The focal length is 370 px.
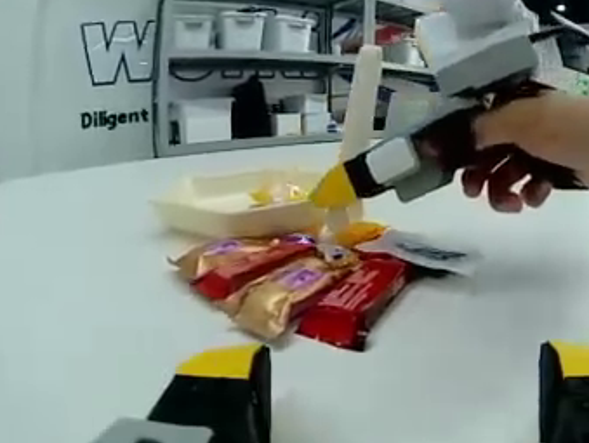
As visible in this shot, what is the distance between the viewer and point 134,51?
2285 millimetres

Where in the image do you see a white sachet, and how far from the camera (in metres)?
(424, 251), 0.236 metres

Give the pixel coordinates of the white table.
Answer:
[51,290]

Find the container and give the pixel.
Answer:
(212,200)

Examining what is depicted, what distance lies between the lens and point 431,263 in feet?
0.704

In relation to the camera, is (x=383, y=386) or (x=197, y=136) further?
(x=197, y=136)

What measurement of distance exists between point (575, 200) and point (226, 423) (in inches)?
18.73

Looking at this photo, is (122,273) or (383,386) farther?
(122,273)

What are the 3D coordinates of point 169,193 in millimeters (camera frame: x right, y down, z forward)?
(-142, -27, 396)

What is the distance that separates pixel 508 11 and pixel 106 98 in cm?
269.4

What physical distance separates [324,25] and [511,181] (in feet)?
10.462

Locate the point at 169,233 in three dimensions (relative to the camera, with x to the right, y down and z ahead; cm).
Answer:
(-12.8, 1.4, 35.8)

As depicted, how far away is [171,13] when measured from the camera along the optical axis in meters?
1.824

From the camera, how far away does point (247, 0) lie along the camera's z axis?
2.490m

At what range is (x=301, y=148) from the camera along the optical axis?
1175mm

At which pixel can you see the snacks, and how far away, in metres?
(297, 282), 0.199 metres

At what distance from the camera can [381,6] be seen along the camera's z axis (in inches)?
100.68

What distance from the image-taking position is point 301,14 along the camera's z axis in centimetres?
280.9

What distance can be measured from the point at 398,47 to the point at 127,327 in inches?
119.79

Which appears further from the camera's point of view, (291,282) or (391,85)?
(391,85)

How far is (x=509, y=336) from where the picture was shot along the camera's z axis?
15.1 centimetres
